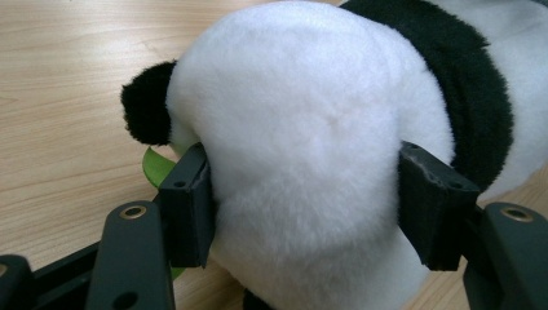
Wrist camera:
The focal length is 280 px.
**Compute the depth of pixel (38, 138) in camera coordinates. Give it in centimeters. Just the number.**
15.6

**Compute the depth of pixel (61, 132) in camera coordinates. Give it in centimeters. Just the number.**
16.2

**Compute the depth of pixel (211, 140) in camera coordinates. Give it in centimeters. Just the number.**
8.7

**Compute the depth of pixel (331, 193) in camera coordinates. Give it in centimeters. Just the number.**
8.7

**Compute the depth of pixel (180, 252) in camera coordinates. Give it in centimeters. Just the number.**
7.4

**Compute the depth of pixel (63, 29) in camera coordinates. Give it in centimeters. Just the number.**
21.7

